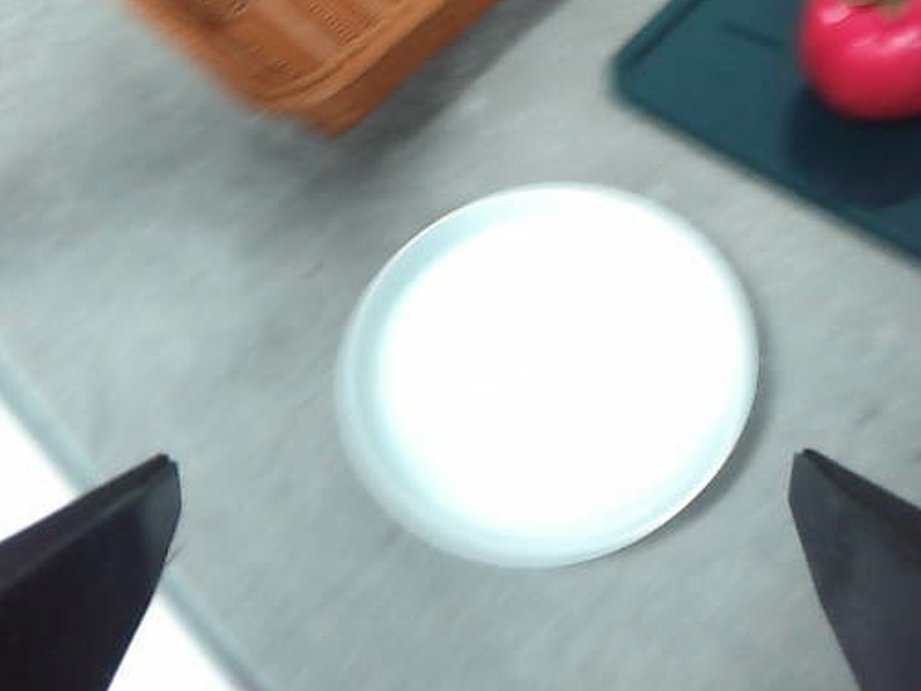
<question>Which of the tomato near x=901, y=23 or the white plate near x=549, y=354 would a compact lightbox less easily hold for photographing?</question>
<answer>The white plate</answer>
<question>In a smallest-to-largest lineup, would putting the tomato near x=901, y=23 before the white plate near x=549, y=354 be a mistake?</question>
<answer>No</answer>
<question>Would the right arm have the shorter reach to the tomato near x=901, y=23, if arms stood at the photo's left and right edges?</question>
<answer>Yes</answer>
